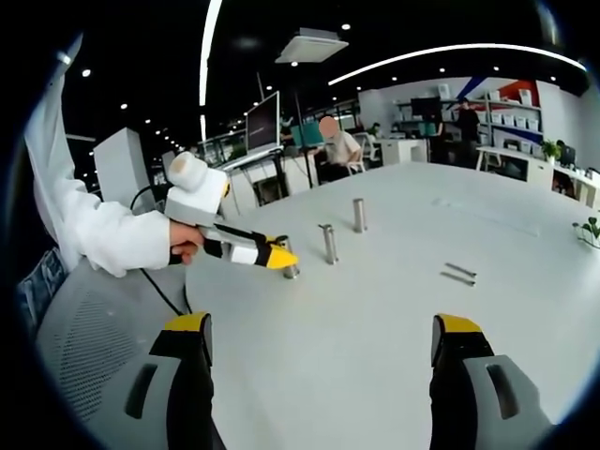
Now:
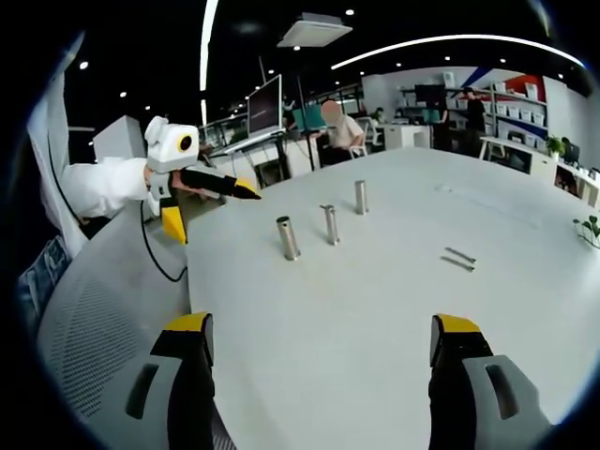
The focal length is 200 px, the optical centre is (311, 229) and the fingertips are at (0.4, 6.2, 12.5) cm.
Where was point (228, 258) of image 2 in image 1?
[227, 276]
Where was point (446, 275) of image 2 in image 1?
[446, 290]
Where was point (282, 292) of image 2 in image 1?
[281, 311]
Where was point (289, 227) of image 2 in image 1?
[287, 246]
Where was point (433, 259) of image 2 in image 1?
[433, 275]
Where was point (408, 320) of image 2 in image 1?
[407, 334]
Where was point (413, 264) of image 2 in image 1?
[413, 281]
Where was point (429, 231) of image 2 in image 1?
[428, 247]
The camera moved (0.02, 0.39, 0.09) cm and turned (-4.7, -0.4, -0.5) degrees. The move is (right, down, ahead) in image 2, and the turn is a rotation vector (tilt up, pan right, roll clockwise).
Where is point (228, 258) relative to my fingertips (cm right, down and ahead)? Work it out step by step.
Match in image 1: (227, 276)
Lens distortion: small
With the camera's turn undone = (227, 276) rotated by (4.7, 0.4, 0.5) degrees = (230, 258)
Shift in x = 230 - 228 = 2 px, too small to triangulate
Depth by eye ≈ 32.6 cm
Right of the camera ≈ -14.5 cm
Down from the camera ≈ 5.0 cm
From the fingertips = (right, down, depth) - fingertips = (-14.5, 5.0, 32.6) - (0.4, 6.2, 12.5) = (-14.9, -1.2, 20.1) cm
Between the fingers? no
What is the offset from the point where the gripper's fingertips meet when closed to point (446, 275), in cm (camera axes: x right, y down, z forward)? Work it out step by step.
Match in image 1: (446, 290)
Lens distortion: too large to triangulate
Depth by eye ≈ 20.5 cm
Right of the camera ≈ 16.9 cm
Down from the camera ≈ 5.7 cm
From the fingertips = (right, down, depth) - fingertips = (16.9, 5.7, 20.5) - (0.4, 6.2, 12.5) = (16.5, -0.5, 8.0) cm
Between the fingers? no
